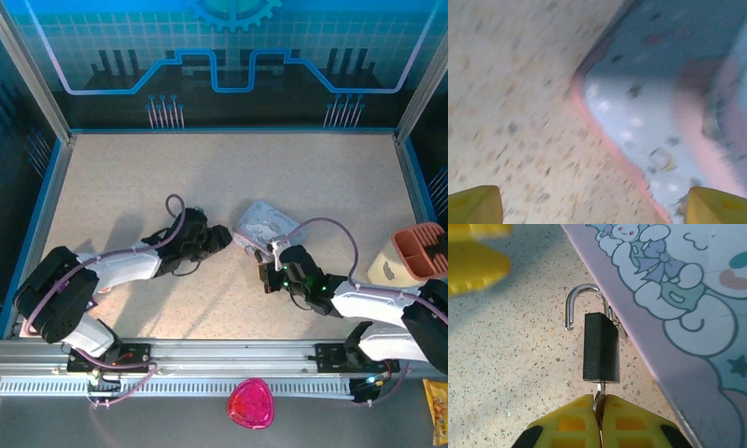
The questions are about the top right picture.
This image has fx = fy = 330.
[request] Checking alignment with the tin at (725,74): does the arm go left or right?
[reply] Right.
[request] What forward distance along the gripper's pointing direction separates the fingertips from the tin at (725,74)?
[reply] 3.5 cm.
